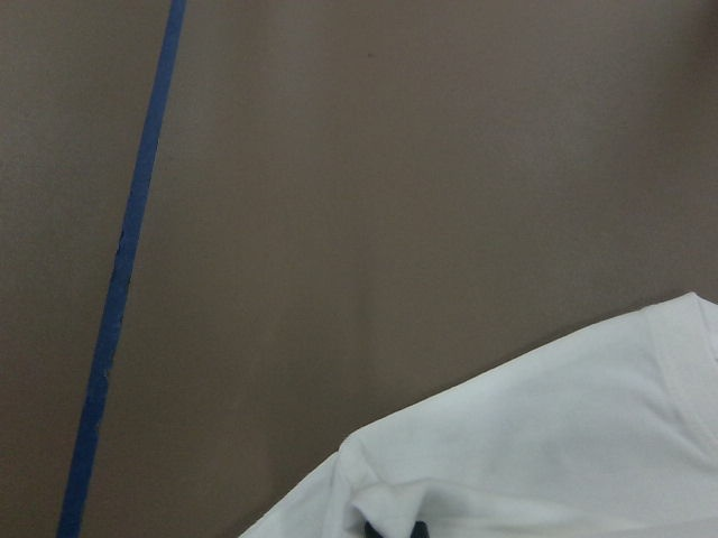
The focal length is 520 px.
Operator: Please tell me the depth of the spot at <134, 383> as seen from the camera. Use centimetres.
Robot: Maybe 24.5 cm.
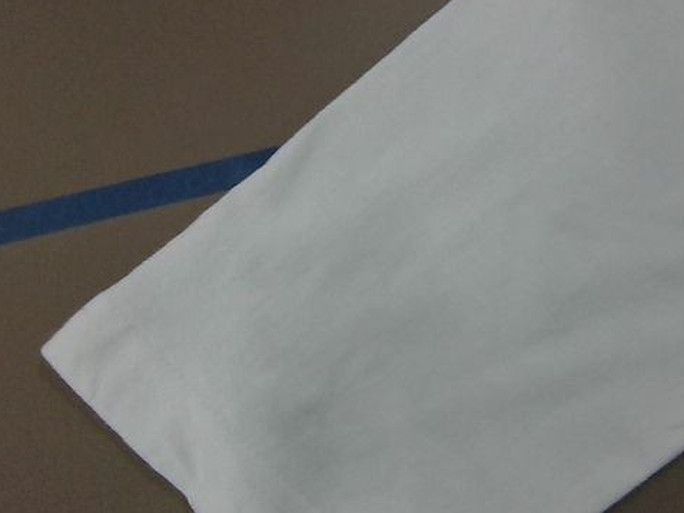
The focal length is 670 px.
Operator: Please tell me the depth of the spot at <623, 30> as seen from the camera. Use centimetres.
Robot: Maybe 21.1 cm.
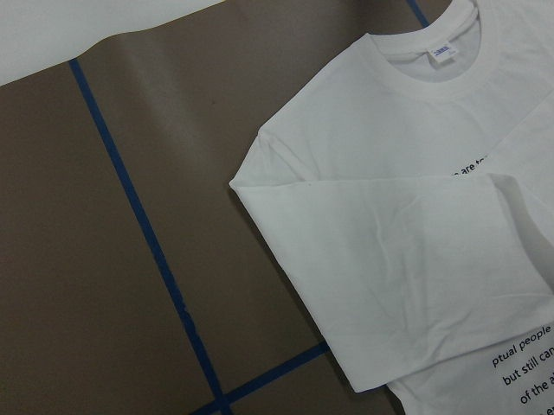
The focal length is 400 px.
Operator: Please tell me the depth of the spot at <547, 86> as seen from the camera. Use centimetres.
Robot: Maybe 48.1 cm.
